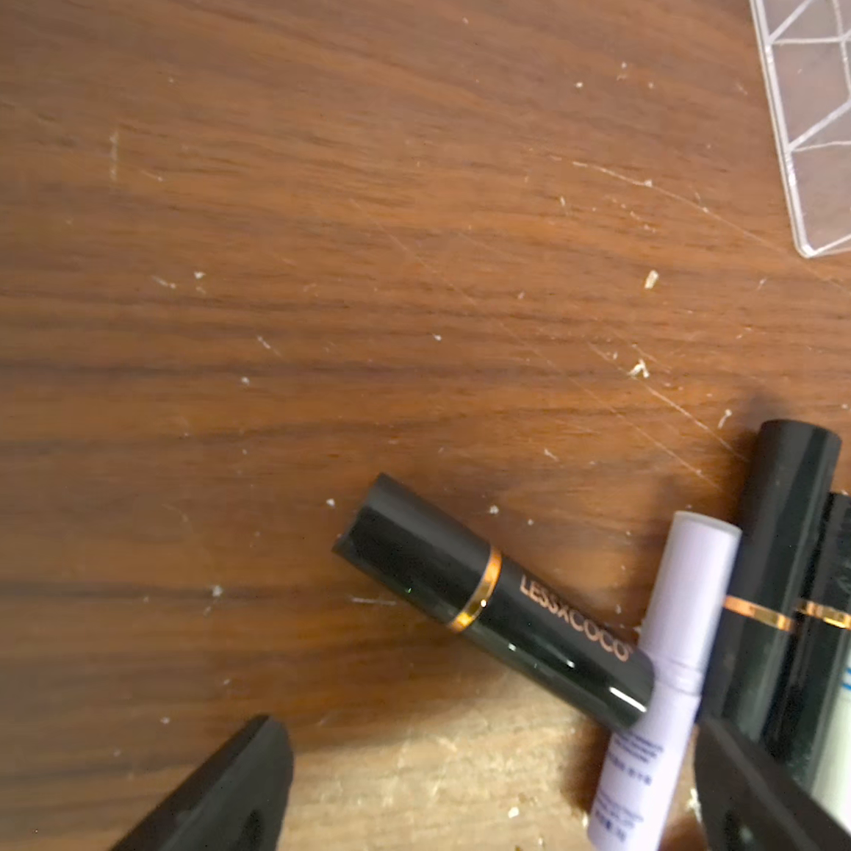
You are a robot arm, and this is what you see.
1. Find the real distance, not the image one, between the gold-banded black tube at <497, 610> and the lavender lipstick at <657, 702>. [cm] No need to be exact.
5
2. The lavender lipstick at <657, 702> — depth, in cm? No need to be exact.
12
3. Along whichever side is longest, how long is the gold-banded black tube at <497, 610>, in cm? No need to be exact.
8
